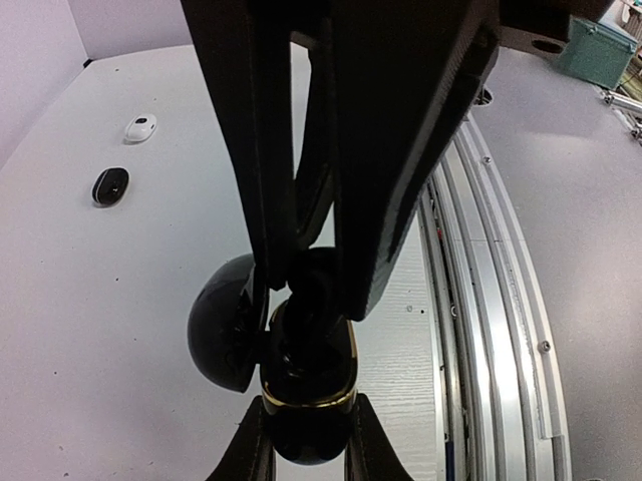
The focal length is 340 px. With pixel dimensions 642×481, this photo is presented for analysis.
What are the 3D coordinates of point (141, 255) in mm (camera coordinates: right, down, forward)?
(-183, 22, 337)

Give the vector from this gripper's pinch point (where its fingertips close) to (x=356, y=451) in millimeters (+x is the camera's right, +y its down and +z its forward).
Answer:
(10, -6, -29)

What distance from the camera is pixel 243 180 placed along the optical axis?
0.068 meters

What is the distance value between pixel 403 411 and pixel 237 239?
0.229m

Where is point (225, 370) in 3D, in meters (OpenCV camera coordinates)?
(-0.019, 0.029, 0.068)

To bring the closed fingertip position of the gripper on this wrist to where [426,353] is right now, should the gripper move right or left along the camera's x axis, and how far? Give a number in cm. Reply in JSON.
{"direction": "right", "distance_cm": 10.1}

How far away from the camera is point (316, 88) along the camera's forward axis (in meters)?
0.093

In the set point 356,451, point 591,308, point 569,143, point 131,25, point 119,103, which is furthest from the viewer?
point 131,25

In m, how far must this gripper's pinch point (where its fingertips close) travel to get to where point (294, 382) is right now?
0.032

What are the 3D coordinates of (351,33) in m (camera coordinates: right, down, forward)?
(0.005, -0.026, 0.039)

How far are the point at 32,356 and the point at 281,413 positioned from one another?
1.194ft

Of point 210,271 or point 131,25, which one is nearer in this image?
point 210,271

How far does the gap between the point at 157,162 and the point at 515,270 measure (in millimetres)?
451

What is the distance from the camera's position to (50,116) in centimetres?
53.0

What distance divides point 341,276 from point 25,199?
0.557 meters

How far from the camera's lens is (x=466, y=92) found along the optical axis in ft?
0.225

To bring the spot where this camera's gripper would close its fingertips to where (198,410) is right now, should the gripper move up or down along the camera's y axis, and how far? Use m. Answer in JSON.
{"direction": "down", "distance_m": 0.094}

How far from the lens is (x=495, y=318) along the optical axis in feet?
0.928

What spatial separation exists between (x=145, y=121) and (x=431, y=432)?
1.718 feet

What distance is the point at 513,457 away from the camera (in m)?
0.208

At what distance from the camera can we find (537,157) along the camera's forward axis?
0.411 meters

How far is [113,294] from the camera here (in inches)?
12.21

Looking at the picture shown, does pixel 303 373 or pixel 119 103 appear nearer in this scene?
pixel 303 373

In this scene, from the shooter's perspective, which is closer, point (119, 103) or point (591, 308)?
point (591, 308)

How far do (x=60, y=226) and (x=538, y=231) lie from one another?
59.2 cm

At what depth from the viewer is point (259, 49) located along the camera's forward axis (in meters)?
0.052

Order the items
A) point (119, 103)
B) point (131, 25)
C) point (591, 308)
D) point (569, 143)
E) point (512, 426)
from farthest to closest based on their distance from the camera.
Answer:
1. point (131, 25)
2. point (119, 103)
3. point (569, 143)
4. point (591, 308)
5. point (512, 426)
